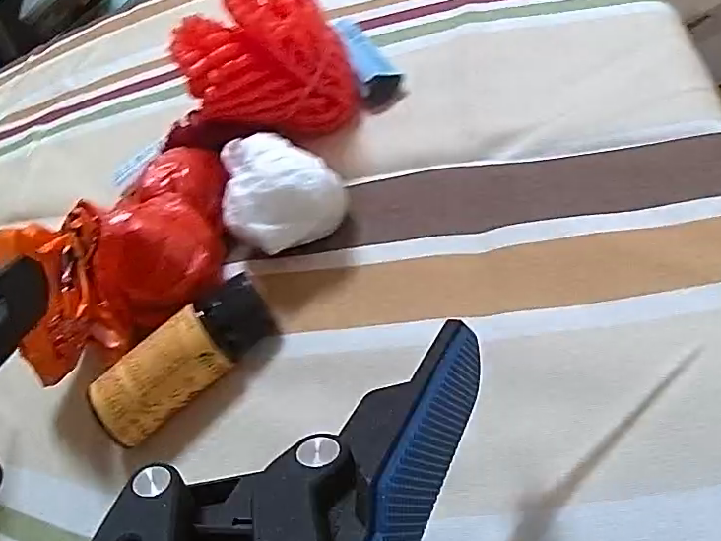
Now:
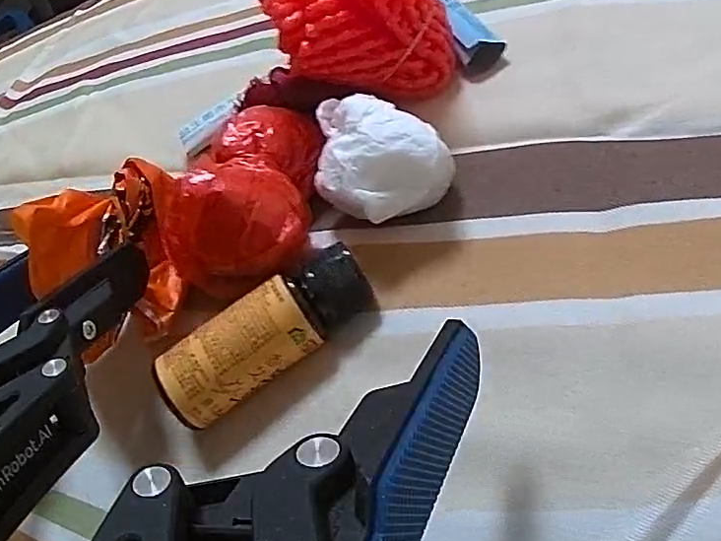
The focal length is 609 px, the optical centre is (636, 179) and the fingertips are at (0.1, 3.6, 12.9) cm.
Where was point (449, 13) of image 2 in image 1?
[351, 48]
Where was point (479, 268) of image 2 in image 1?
[368, 292]
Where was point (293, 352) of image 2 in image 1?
[204, 375]
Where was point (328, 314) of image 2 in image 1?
[235, 340]
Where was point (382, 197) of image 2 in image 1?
[276, 230]
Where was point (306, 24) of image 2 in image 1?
[211, 70]
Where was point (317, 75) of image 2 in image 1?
[225, 117]
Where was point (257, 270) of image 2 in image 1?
[172, 301]
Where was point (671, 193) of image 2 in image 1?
[547, 212]
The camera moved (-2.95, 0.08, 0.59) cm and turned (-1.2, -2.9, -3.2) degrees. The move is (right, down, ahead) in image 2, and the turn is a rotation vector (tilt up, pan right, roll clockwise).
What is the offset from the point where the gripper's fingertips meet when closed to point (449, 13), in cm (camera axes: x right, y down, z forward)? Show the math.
Match in image 1: (351, 48)
Lens distortion: too large to triangulate
Estimated depth ≈ 24.7 cm
Right of the camera ≈ -8.1 cm
Down from the camera ≈ -7.2 cm
Offset = (right, down, depth) - fingertips = (-8.1, -7.2, 24.7) - (0.1, 3.6, 12.9) = (-8.2, -10.8, 11.8) cm
Is that point where the fingertips would close? no
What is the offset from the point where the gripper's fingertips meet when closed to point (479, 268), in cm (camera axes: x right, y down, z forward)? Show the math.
Match in image 1: (368, 292)
Lens distortion: too large to triangulate
Estimated depth ≈ 17.0 cm
Right of the camera ≈ -4.5 cm
Down from the camera ≈ 2.6 cm
Offset = (right, down, depth) - fingertips = (-4.5, 2.6, 17.0) - (0.1, 3.6, 12.9) = (-4.6, -1.0, 4.1) cm
Is that point where the fingertips would close? no
